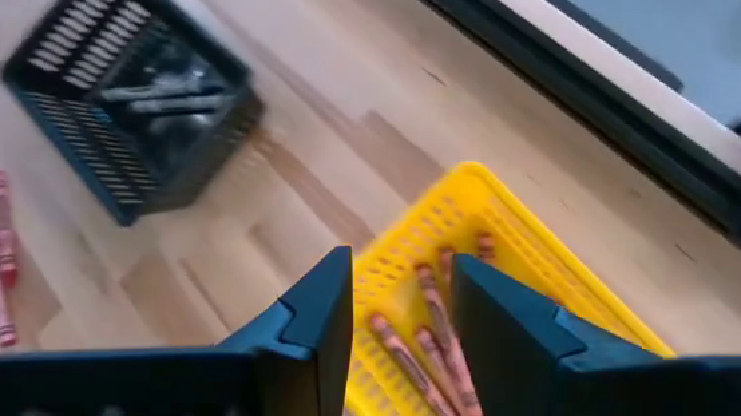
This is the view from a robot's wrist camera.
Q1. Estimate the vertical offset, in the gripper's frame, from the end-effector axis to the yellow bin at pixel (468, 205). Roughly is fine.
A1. The up/down move of the end effector in its own frame that lines it up with the yellow bin at pixel (468, 205) is 27 mm down.

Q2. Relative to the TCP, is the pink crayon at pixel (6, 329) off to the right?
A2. No.

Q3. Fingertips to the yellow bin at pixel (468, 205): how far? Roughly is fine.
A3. That's about 119 mm.

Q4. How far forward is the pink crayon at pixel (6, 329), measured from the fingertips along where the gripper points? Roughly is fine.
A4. 158 mm.

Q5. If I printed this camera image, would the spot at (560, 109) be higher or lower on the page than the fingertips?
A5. The spot at (560, 109) is higher in the camera image.

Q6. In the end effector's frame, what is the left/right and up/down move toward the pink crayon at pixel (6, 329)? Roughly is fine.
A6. It's 274 mm to the left and 143 mm down.

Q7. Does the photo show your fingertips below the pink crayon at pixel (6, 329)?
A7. No.

